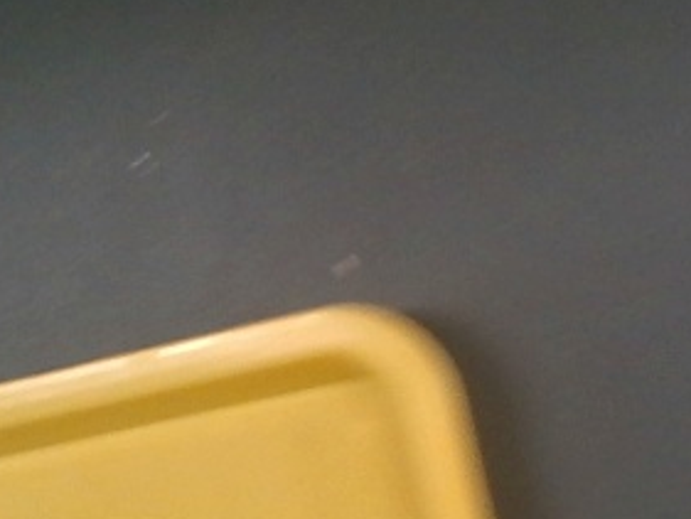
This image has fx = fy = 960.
Operator: Depth to the surface at (234, 490), please.
Robot: About 324 mm
Operator: Tell me which of the tray at (25, 512) and the surface at (633, 402) is more distant from the lens.
Robot: The tray at (25, 512)
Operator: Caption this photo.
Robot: The rounded corner of a yellow tray on a dark grey surface.
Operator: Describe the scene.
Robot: A yellow tray-like object with a raised rim and a rounded corner is partly in view at the lower left. The rest of the slightly blurry view is a plain dark grey surface with a few small pale marks.
Operator: What's the straight distance from the tray at (25, 512) over to the surface at (507, 141)?
Robot: About 212 mm
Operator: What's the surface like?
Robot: It is a plain, dark grey surface with a few faint light marks.
Operator: Between the surface at (234, 490) and the surface at (188, 495), what's the distance?
Robot: About 17 mm
